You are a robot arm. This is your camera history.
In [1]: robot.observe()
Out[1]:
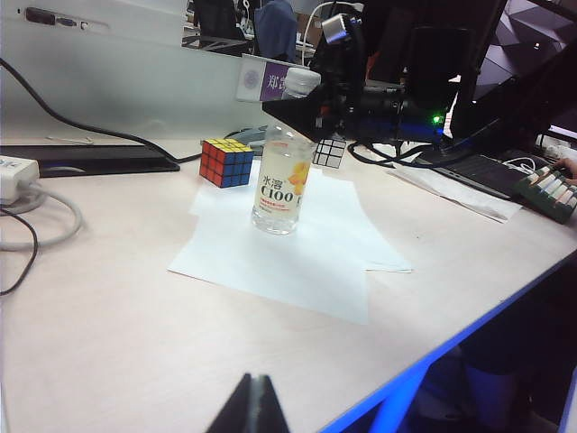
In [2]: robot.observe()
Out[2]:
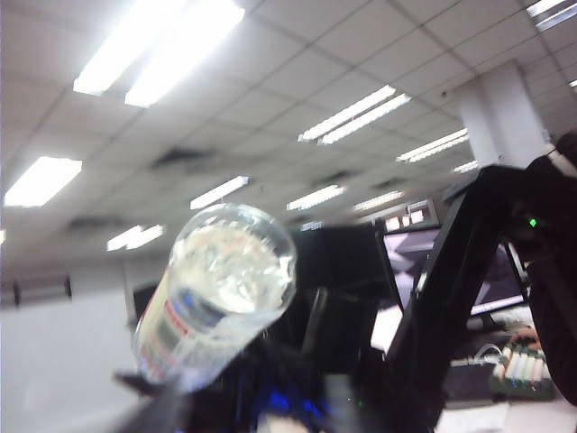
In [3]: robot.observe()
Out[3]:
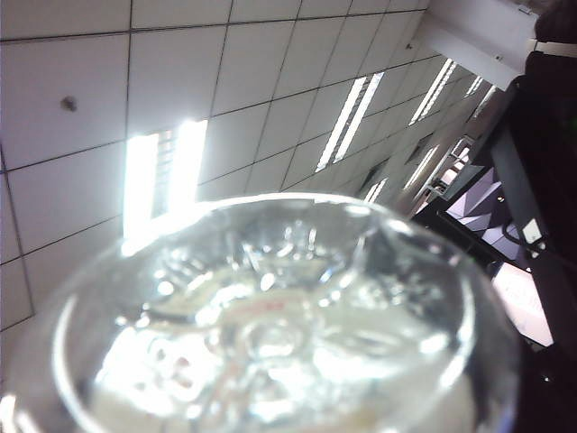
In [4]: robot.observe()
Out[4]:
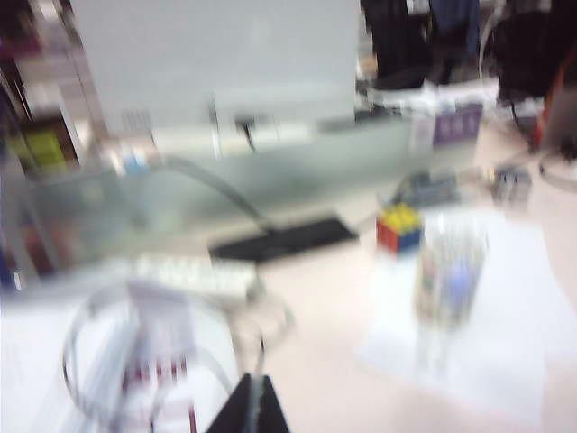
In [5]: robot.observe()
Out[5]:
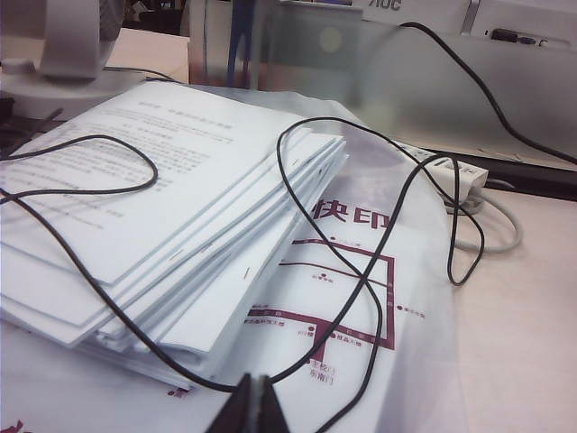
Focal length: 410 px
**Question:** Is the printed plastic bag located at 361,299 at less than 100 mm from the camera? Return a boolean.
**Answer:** false

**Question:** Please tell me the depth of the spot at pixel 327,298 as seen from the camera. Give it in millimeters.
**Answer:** 286 mm

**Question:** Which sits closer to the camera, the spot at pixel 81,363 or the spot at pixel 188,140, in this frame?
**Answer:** the spot at pixel 81,363

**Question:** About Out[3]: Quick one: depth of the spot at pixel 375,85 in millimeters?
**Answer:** 3792 mm

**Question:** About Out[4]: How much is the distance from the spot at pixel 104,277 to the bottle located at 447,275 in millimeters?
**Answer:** 430 mm

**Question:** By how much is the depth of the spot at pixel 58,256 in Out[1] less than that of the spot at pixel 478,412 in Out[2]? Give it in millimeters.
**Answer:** 517 mm

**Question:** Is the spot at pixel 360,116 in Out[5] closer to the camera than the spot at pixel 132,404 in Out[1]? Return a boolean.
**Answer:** false

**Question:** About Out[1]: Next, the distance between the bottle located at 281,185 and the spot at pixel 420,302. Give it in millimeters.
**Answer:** 214 mm

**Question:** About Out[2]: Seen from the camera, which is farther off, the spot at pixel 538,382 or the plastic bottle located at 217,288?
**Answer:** the spot at pixel 538,382

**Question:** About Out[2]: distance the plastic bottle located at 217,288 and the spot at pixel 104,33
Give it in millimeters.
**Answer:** 2456 mm

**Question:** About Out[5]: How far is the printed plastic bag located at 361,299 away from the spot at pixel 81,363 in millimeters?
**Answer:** 177 mm

